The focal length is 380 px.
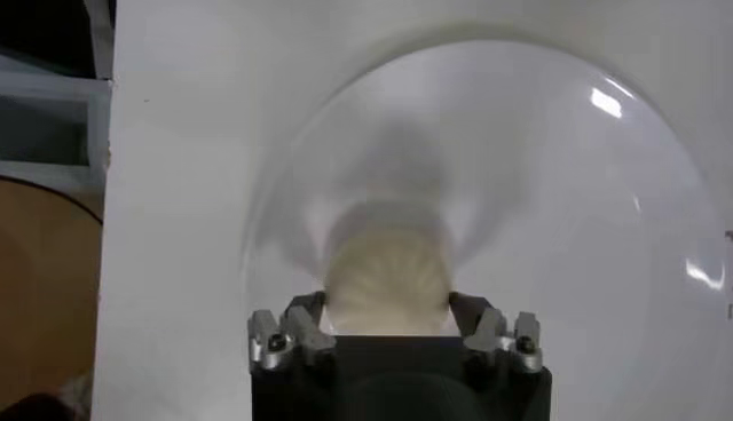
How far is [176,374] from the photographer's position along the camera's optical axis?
0.247 metres

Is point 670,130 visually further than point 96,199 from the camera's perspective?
No

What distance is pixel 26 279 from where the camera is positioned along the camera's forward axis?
88.4 cm

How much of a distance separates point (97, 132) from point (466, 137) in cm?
76.0

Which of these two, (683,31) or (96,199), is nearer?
(683,31)

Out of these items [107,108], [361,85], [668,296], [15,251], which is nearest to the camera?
[361,85]

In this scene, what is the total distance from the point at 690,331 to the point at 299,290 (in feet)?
0.871

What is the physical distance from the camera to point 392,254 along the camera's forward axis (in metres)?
0.240

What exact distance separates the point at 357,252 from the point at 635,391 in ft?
0.717

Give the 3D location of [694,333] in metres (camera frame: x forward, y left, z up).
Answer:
(0.253, -0.221, -0.083)

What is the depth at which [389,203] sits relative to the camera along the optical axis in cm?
24.7

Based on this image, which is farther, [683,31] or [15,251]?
[15,251]

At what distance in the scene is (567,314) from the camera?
259mm

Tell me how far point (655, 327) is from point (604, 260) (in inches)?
2.30

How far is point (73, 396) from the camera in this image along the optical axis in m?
0.849

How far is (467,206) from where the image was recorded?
25.2 centimetres

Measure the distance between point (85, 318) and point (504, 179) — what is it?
1044 millimetres

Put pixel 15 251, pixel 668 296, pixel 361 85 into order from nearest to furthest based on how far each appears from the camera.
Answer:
pixel 361 85, pixel 668 296, pixel 15 251

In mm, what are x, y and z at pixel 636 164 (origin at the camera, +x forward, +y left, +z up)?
(251, -179, 32)

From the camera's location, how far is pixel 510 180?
0.252m

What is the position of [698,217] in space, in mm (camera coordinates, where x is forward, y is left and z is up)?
(249, -219, -4)

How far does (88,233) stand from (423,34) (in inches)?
38.20

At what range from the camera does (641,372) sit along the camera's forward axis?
10.23 inches
